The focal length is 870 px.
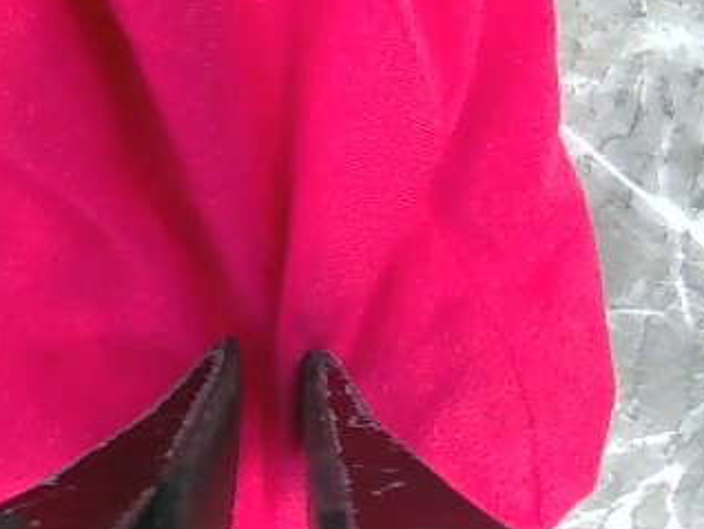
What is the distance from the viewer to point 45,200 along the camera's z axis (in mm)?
127

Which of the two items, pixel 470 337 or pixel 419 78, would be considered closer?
pixel 419 78

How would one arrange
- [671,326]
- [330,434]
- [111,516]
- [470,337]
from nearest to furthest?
[111,516] < [330,434] < [470,337] < [671,326]

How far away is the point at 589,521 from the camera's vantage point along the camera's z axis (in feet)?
0.676

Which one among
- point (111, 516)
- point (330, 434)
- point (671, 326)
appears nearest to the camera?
point (111, 516)

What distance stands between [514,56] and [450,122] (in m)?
0.017

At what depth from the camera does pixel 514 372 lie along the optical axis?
15.5cm

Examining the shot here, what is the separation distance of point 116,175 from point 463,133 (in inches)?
2.18

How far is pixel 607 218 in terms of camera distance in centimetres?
17.0

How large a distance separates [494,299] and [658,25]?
56 mm

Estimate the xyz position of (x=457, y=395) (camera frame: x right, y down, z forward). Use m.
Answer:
(0.018, 0.023, 0.153)

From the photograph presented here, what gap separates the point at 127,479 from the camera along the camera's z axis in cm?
8.7

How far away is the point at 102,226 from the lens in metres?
0.129

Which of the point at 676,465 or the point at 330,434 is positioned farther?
the point at 676,465

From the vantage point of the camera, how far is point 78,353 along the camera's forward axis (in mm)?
139

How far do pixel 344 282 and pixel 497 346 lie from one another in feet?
0.107

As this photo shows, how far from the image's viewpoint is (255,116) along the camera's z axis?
12.5cm

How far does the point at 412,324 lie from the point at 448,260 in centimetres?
1.2

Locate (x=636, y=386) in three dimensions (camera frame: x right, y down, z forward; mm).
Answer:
(61, 26, 190)

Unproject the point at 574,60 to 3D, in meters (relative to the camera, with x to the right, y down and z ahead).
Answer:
(0.039, -0.036, 0.154)

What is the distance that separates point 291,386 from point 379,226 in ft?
0.103

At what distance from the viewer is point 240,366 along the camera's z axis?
139 millimetres
